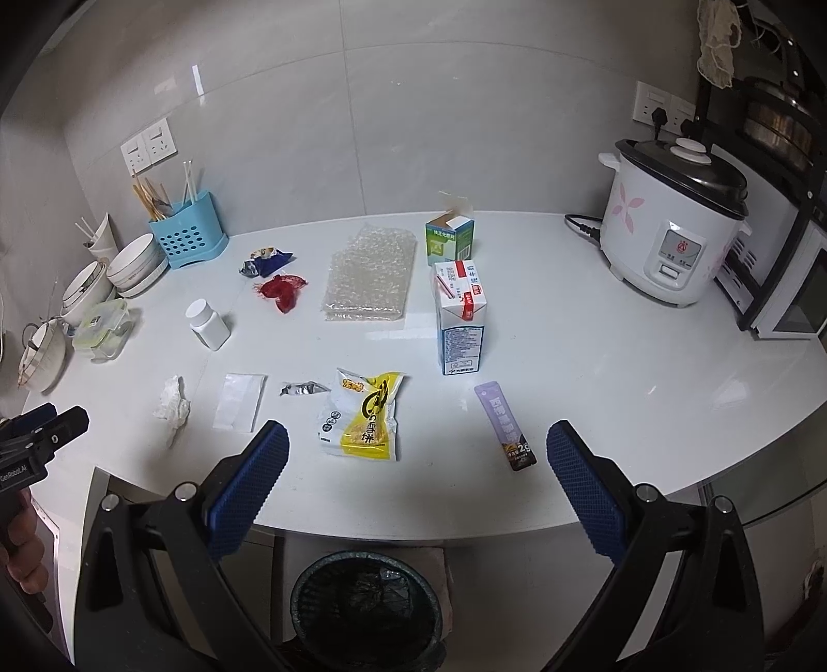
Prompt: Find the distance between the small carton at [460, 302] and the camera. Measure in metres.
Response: Around 0.274 m.

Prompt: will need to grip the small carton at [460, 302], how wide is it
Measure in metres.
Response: Somewhere near 0.044 m.

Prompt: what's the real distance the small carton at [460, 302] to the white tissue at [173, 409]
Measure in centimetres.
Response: My estimate is 39.7 cm.

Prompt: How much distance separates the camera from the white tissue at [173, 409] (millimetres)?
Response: Around 329 mm.

